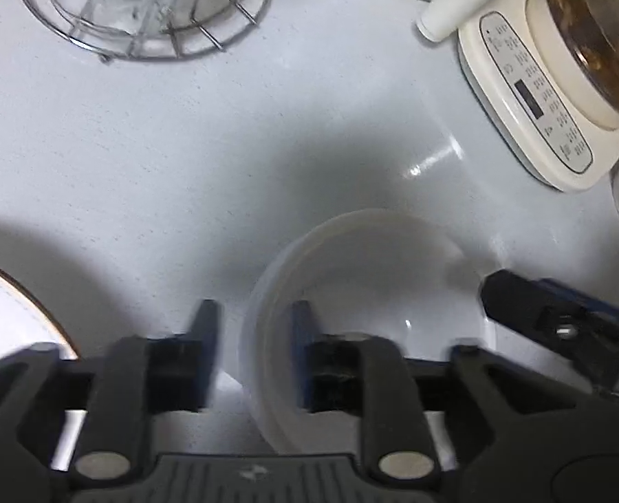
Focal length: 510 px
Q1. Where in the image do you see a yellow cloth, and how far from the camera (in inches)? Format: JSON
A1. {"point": null, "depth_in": null}

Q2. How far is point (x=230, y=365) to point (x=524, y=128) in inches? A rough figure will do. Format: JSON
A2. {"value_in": 10}

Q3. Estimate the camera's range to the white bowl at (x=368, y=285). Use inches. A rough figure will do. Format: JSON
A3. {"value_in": 8}

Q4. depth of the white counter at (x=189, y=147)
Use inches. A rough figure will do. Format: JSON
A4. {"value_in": 10}

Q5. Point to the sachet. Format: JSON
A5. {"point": null}

